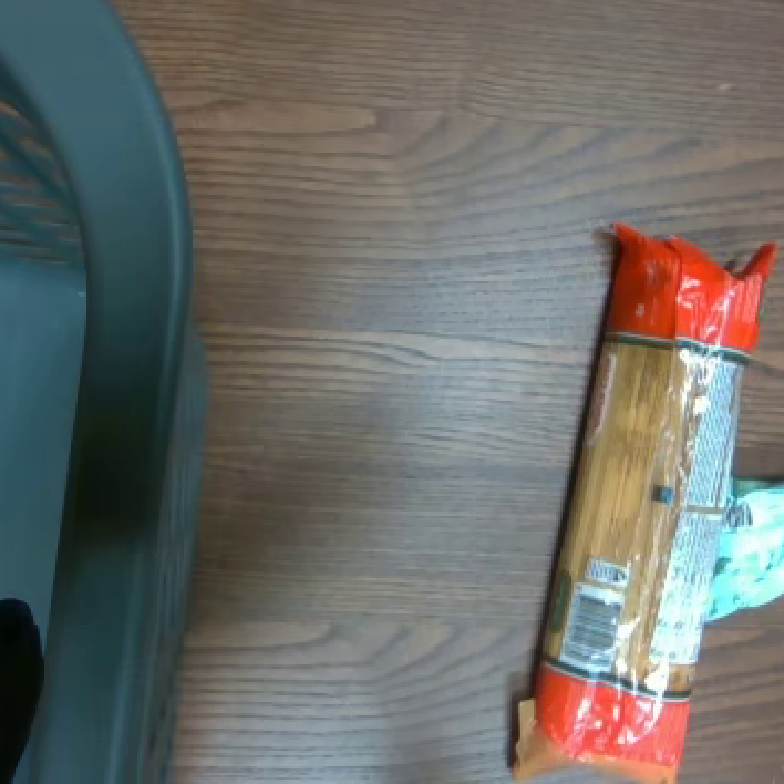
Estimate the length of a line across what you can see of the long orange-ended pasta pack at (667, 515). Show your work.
Actual span ≈ 7.6 cm
Edge pixels: (574, 497), (719, 525)
Apparent span = √((719 − 574)² + (525 − 497)²) = 148 px
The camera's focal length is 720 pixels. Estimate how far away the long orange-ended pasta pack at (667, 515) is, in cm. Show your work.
Distance = focal length × actual span ÷ apparent span = 720 × 7.6 ÷ 148 = 37.0 cm
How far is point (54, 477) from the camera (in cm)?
36.8
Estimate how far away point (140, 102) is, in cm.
12.6
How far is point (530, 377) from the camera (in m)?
0.404
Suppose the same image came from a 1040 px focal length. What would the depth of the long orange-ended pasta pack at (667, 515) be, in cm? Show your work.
Distance = focal length × actual span ÷ apparent span = 1040 × 7.6 ÷ 148 = 53.4 cm
